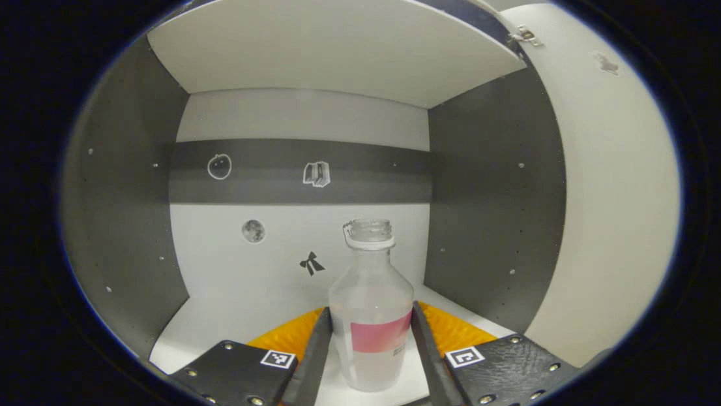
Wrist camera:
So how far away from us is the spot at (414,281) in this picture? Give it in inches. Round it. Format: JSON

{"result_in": 16}

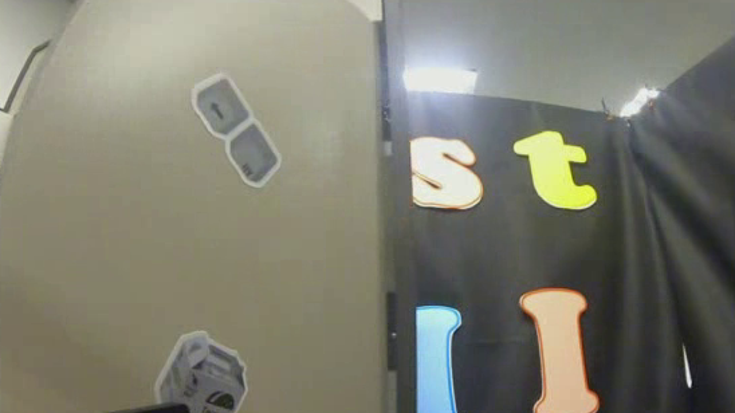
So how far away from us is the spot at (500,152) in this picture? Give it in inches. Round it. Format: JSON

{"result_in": 39}

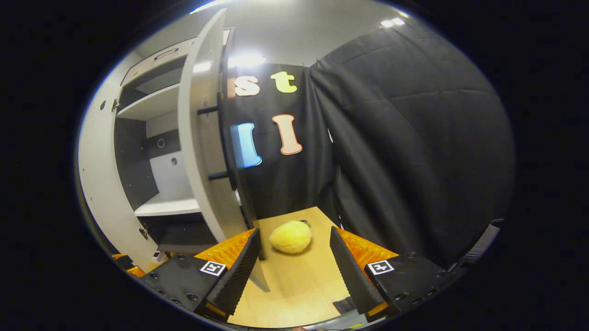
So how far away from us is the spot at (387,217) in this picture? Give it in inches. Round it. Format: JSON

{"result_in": 24}

